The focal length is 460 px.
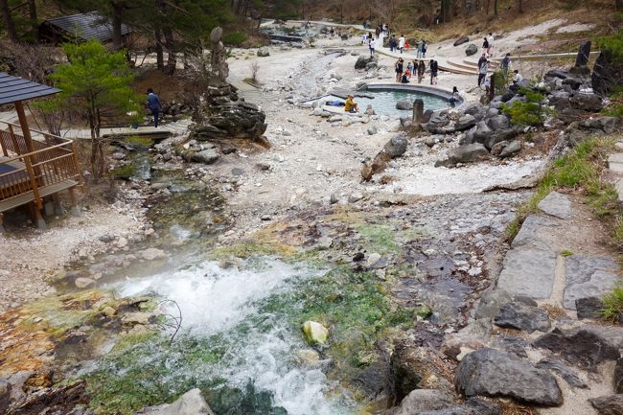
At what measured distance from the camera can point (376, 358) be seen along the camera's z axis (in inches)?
244

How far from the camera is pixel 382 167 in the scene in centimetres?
1406

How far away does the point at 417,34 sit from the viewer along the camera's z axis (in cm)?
4419

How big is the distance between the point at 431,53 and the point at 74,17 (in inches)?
994

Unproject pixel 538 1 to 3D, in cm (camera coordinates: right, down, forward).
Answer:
(1800, -1636, 3681)

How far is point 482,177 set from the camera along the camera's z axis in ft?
38.4

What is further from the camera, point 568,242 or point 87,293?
point 87,293

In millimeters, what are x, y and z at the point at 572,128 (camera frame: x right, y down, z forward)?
(6518, -1961, 11570)

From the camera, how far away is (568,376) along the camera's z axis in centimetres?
421

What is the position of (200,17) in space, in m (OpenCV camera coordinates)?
(-5.42, -9.29, 22.69)

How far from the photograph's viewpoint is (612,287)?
17.5 ft

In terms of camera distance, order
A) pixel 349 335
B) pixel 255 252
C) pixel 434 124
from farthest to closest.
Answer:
1. pixel 434 124
2. pixel 255 252
3. pixel 349 335

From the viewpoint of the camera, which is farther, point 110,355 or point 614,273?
point 110,355

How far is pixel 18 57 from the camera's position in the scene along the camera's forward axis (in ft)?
57.0

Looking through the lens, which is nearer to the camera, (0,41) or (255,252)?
(255,252)

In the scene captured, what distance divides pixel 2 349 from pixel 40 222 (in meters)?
4.27

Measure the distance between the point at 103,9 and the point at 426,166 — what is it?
57.7ft

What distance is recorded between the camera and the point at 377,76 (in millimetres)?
32000

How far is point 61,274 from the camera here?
31.1ft

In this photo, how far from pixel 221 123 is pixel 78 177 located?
700 centimetres

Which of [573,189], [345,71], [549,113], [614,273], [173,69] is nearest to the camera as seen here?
[614,273]

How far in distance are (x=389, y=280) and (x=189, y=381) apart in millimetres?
3534

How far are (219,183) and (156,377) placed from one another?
919cm
